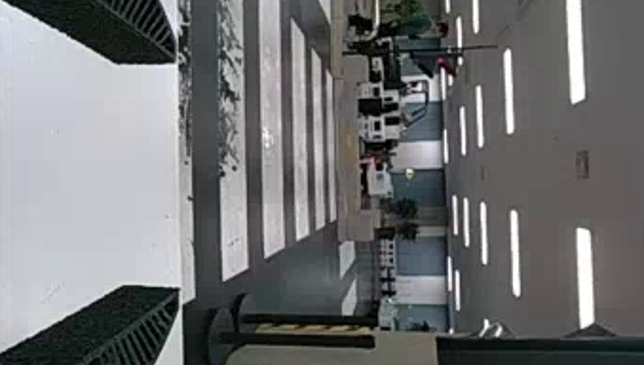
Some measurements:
<question>In terms of distance from the camera, does the spot at pixel [86, 147] exceed the spot at pixel [361, 168]? True or false?</question>
<answer>false</answer>
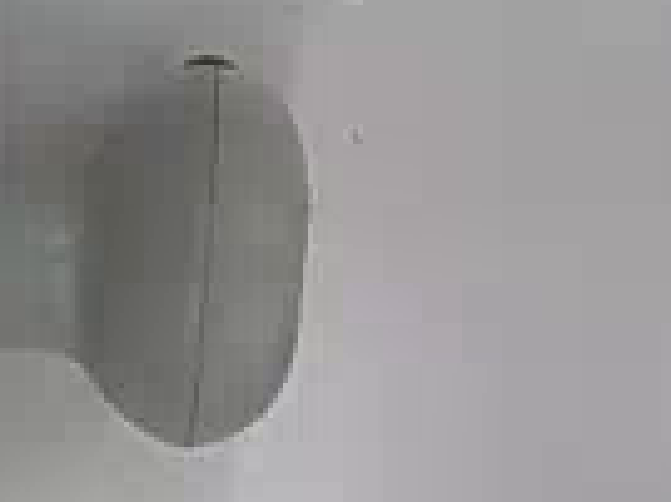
<question>In terms of distance from the camera, does the spot at pixel [325, 350] exceed the spot at pixel [82, 380]? True or false?</question>
<answer>true</answer>
